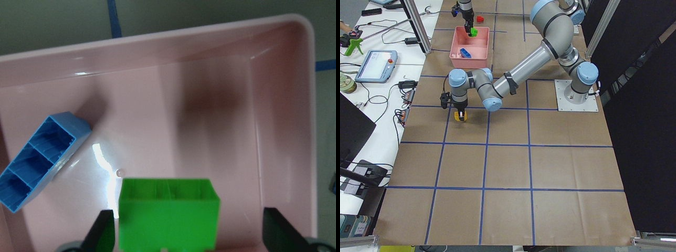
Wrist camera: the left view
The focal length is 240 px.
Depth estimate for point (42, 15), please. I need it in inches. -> I'd estimate 9.9 inches.
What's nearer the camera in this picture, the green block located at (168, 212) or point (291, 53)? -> Closer: the green block located at (168, 212)
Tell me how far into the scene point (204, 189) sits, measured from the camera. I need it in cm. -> Its depth is about 15.2 centimetres.
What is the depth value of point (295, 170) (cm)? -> Estimated at 19.5 centimetres.
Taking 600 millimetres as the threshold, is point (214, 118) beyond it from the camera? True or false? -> False.
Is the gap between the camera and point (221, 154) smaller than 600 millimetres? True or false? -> True.
